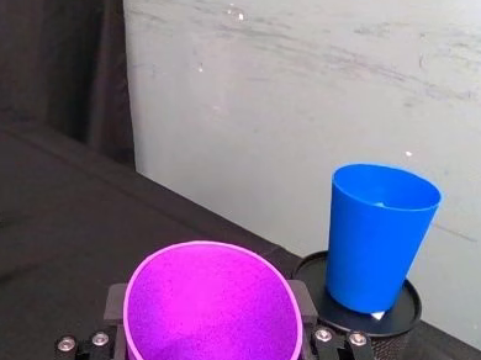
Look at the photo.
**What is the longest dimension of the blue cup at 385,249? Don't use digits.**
Ten centimetres

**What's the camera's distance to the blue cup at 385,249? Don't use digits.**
Twenty-eight centimetres

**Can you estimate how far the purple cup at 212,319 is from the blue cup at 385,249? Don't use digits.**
Sixteen centimetres

